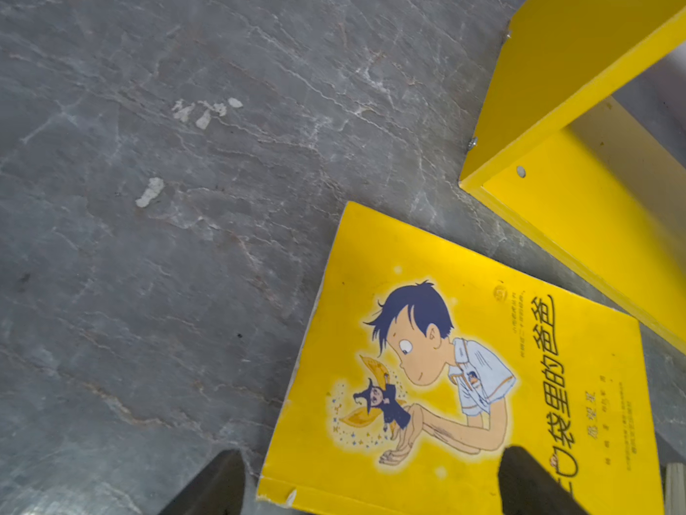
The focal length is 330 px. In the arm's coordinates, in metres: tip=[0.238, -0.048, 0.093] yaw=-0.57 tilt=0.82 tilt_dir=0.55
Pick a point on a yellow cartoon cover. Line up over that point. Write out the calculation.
Yellow cartoon cover: pixel (474, 398)
Where the gripper would land: (300, 433)
Offset right in the picture ≈ 0.091 m
Offset up in the picture ≈ 0.012 m
Picture right, in the arm's axes = (cos(yaw), sin(yaw)) = (cos(-0.57), sin(-0.57)) = (0.842, -0.540)
Picture up, in the arm's axes = (-sin(yaw), cos(yaw)) = (0.540, 0.842)
Move = offset right × picture right + offset up × picture up = 0.091 × (0.842, -0.540) + 0.012 × (0.540, 0.842) = (0.083, -0.039) m
Target = tip + move = (0.238, -0.048) + (0.083, -0.039) = (0.321, -0.087) m
Length of the move = √(0.083² + (-0.039)²) = 0.092 m
Lined up before moving (within 0.02 m)? 0.092 ≥ 0.02, so no
